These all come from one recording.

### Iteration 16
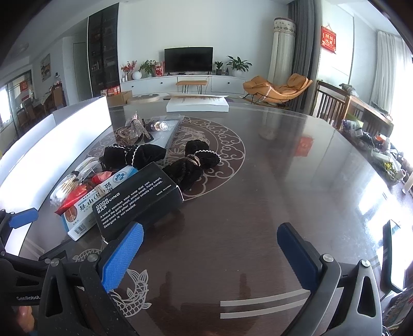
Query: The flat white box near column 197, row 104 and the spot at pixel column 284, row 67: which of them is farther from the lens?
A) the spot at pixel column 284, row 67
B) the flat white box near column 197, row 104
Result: A) the spot at pixel column 284, row 67
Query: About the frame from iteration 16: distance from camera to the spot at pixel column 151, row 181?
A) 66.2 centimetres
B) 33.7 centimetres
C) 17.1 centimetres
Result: C) 17.1 centimetres
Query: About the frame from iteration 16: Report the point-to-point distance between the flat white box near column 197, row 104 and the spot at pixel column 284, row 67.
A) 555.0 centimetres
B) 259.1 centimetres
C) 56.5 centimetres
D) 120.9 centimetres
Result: B) 259.1 centimetres

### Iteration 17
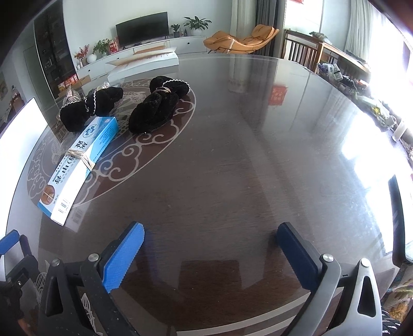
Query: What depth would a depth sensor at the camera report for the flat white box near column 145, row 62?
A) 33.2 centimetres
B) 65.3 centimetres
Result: A) 33.2 centimetres
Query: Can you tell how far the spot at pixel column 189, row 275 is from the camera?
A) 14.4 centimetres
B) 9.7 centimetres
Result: B) 9.7 centimetres
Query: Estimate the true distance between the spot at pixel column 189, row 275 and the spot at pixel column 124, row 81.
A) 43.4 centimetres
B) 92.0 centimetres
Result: A) 43.4 centimetres

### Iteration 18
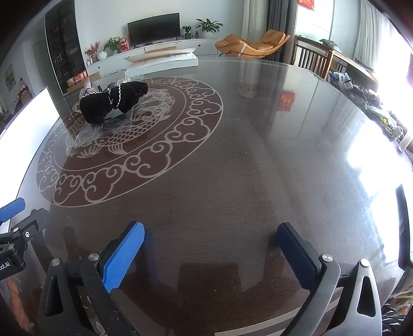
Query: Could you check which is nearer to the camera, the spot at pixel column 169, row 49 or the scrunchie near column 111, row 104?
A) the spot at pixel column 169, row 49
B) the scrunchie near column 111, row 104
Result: B) the scrunchie near column 111, row 104
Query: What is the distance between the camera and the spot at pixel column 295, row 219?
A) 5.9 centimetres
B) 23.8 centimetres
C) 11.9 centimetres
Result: C) 11.9 centimetres
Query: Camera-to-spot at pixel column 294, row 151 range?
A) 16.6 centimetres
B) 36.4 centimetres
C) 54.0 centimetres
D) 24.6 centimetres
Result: A) 16.6 centimetres
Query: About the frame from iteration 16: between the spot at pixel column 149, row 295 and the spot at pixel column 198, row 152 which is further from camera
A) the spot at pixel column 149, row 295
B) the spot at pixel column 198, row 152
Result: B) the spot at pixel column 198, row 152
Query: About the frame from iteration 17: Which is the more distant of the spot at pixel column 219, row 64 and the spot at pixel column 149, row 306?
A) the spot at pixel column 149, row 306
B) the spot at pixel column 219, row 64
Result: B) the spot at pixel column 219, row 64
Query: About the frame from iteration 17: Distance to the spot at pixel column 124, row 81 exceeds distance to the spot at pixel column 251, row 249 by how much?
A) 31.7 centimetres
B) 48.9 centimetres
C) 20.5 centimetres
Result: C) 20.5 centimetres
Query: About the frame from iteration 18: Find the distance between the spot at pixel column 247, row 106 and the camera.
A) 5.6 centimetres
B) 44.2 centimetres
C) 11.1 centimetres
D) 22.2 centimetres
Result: D) 22.2 centimetres
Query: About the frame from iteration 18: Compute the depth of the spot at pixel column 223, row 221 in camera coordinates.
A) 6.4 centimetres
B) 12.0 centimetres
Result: B) 12.0 centimetres
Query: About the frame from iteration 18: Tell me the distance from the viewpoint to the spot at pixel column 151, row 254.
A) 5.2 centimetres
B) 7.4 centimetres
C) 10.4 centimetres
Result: C) 10.4 centimetres
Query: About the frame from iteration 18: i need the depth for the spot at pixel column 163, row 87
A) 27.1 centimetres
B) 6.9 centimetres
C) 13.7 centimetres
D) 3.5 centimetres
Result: A) 27.1 centimetres
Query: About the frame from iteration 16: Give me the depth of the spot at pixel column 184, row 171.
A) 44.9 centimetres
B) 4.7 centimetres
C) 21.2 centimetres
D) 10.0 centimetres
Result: C) 21.2 centimetres
